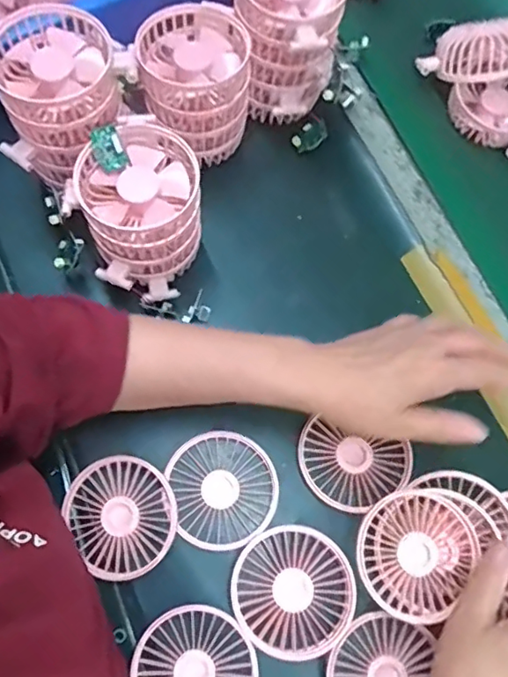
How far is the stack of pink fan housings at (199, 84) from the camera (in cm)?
48.5
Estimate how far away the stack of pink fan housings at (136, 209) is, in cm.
44.8
